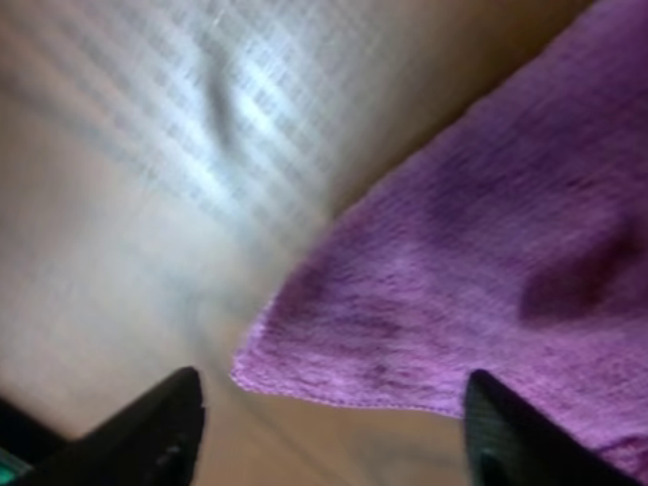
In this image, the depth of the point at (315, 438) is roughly 0.172 m.
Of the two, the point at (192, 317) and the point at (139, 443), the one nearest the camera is the point at (139, 443).
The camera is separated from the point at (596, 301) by 0.099 m.
